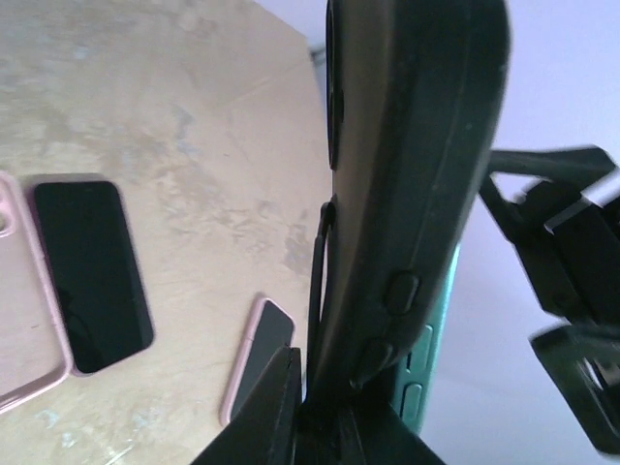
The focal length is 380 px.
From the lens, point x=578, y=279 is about 200 mm away.
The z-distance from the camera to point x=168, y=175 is 385 mm.
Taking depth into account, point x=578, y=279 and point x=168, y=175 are 353 mm apart.
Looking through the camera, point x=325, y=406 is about 65 mm away.
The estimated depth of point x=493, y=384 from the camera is 722 mm.
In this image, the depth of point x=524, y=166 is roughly 182 mm.
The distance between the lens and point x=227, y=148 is 473 mm.
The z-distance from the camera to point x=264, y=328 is 447 mm.
